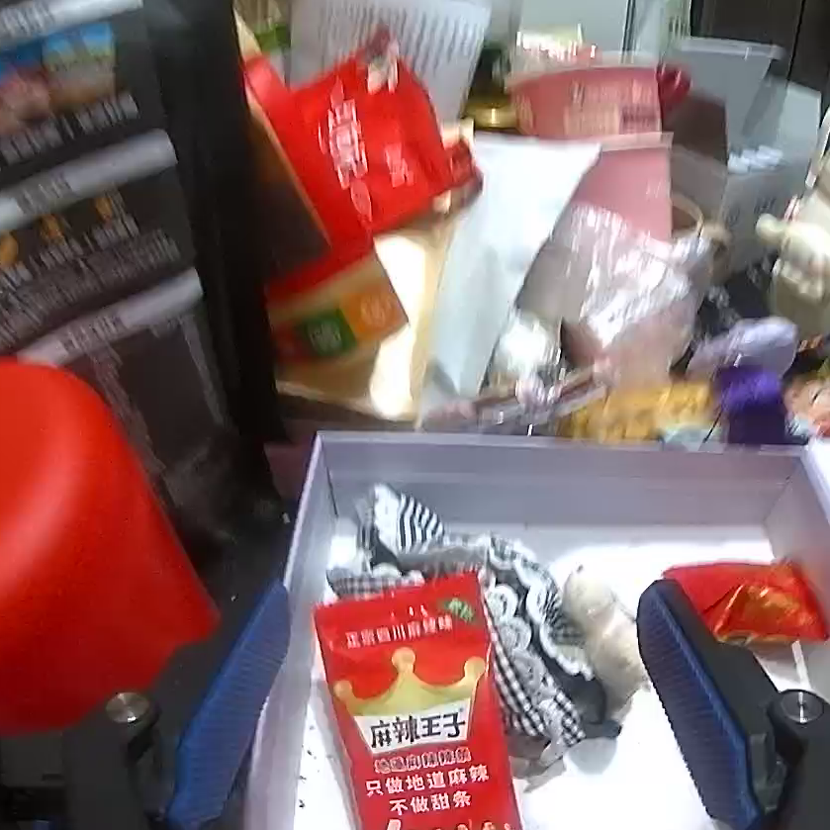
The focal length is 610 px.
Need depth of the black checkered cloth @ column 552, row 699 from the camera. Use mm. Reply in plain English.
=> 188 millimeters or so.
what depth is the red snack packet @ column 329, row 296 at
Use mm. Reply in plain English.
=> The depth is 217 millimeters.
